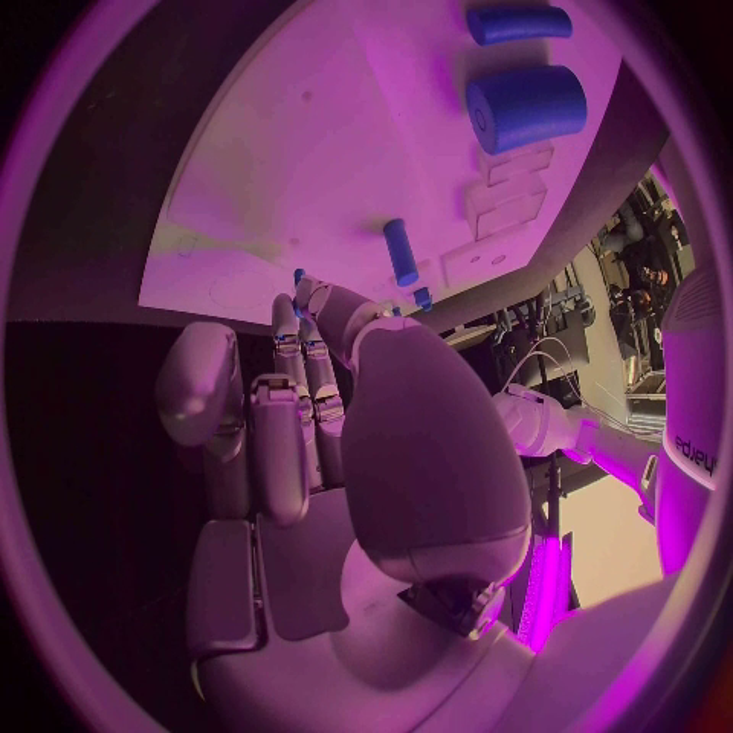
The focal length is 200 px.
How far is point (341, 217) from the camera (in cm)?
13.5
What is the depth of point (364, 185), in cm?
11.4
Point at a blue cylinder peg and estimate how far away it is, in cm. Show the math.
Position in the image: (400, 252)
Edge pixels: (392, 220), (409, 285)
Size in the image = √((409 - 392)² + (285 - 220)²) = 67 px
True size ≈ 4.4 cm
Depth = focal length × true size / size in the image = 200 × 4.4 / 67 = 13.1 cm
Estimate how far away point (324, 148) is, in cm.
8.5
